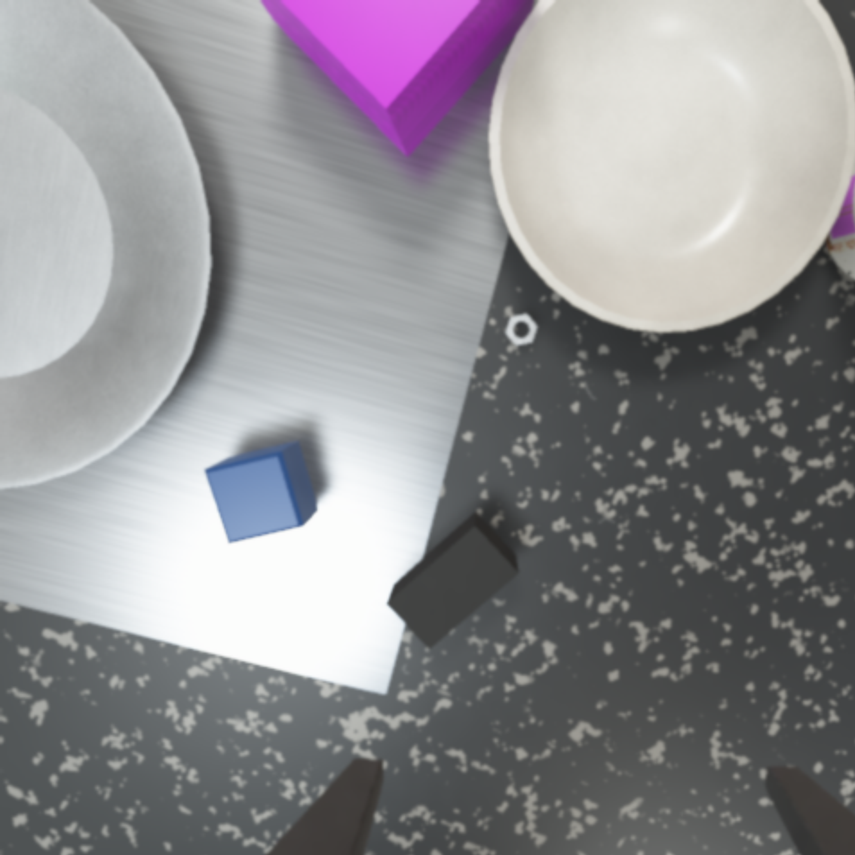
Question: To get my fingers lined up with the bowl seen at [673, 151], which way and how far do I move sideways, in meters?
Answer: 0.043 m right or so.

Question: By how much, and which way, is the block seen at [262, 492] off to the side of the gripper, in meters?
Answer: For the block seen at [262, 492]: 0.095 m left.

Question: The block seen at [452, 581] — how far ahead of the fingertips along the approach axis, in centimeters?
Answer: 13.5 cm forward.

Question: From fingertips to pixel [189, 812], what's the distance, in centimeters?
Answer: 24.1 cm, roughly.

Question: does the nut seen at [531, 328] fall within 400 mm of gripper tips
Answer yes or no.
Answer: Yes.

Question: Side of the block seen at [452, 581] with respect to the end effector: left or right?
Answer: Pretty sure it's left.

